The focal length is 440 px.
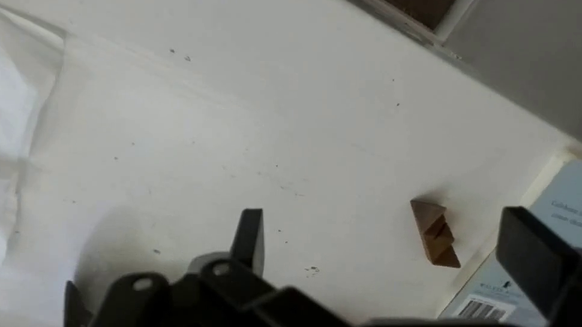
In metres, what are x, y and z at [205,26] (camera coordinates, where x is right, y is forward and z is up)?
(-0.048, 0.250, 0.078)

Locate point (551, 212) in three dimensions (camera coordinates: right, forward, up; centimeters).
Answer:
(20.0, 33.5, -3.8)

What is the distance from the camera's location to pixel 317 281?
0.361 meters

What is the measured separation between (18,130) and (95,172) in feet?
0.164

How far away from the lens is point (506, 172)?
317 mm

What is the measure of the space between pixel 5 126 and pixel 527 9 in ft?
3.509

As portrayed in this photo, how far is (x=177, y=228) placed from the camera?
0.323 m

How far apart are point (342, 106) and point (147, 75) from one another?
12.1 centimetres

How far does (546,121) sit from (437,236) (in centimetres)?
11.0

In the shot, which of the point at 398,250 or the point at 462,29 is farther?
the point at 462,29

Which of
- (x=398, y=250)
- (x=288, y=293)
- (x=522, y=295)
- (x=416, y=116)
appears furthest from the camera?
(x=522, y=295)

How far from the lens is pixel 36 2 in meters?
0.238

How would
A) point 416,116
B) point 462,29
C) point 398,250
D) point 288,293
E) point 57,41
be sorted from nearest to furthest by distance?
point 288,293, point 57,41, point 416,116, point 398,250, point 462,29

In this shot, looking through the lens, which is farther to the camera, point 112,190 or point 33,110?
point 112,190

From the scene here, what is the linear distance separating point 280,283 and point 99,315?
272 millimetres

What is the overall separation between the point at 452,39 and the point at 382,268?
3.498 feet

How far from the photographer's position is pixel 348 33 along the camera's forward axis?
25.7 cm

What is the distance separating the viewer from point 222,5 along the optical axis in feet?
0.804

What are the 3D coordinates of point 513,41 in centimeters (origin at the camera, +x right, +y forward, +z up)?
(50.6, 99.1, 27.8)

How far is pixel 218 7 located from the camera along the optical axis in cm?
24.6

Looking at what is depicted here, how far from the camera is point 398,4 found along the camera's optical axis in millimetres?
1361

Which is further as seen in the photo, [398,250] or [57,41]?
[398,250]

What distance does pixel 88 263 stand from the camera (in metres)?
0.333
